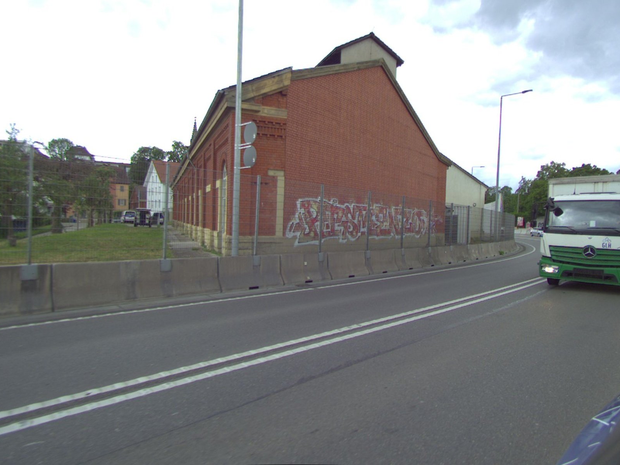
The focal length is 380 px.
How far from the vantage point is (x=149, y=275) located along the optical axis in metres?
8.23

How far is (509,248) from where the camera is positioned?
95.2ft

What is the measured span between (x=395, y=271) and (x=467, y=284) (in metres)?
3.41

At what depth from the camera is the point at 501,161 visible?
30.3m

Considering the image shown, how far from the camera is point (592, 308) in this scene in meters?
7.73

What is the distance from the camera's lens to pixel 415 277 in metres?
12.7

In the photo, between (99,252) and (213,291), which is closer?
(213,291)

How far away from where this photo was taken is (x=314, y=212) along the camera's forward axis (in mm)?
13994

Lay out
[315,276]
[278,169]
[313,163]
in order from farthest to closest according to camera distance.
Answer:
[313,163], [278,169], [315,276]

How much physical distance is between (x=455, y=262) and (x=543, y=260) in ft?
26.1

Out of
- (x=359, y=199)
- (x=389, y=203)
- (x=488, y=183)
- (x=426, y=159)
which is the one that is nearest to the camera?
(x=359, y=199)

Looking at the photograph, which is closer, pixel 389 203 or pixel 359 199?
pixel 359 199

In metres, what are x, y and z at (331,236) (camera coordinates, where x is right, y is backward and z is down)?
(0.68, -12.41, 0.14)

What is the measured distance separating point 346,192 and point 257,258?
6454mm

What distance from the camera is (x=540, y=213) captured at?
11227mm

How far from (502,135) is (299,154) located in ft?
76.4

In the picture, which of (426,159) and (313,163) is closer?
(313,163)

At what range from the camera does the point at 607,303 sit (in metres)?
8.28

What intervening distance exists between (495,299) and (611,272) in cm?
359

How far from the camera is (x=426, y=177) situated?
2198 cm

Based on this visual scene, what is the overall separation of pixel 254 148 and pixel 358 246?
257 inches

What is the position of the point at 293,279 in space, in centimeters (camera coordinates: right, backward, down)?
(-49, -1094, 128)

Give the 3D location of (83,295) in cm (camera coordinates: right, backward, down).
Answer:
(-437, -726, 117)
